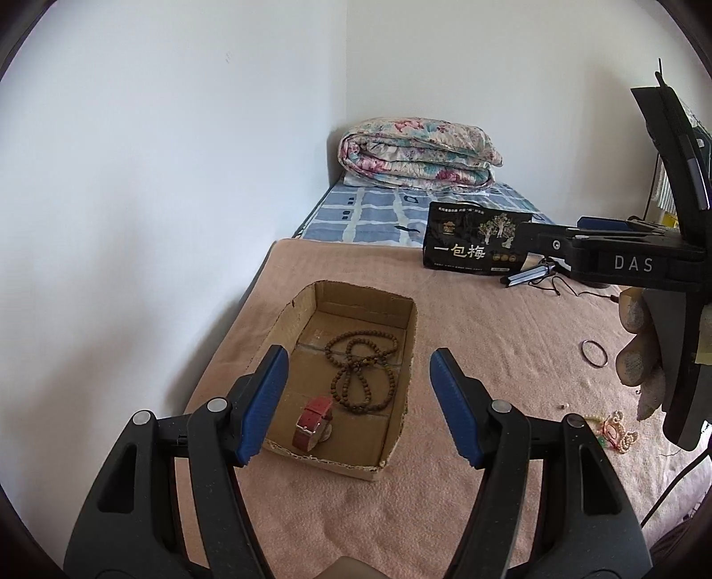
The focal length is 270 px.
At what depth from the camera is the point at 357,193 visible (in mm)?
1104

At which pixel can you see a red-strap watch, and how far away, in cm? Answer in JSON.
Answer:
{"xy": [313, 423], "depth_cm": 23.7}

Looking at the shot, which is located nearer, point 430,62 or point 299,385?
point 299,385

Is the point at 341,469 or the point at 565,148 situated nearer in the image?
the point at 341,469

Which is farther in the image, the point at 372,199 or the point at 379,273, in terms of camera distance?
the point at 372,199

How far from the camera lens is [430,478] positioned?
0.236 meters

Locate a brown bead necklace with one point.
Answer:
(363, 374)

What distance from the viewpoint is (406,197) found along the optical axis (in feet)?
3.413

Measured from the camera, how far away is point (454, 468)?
0.795 feet

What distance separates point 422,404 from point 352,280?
0.292 m

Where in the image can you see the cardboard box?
(406,351)

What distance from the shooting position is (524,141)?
1323mm

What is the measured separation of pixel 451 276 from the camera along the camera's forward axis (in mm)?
565

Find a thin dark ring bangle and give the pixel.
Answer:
[594,352]

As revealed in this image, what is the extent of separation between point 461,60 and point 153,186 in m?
1.683

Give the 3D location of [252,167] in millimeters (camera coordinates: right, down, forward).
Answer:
(-207, -228, 488)

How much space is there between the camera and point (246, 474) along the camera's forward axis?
0.761 ft

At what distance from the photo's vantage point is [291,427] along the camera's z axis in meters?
0.283

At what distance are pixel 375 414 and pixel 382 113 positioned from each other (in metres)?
1.559

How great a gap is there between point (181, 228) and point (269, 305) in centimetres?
21.4

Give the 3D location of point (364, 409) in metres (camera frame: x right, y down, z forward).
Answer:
(0.009, 0.152, 0.304)
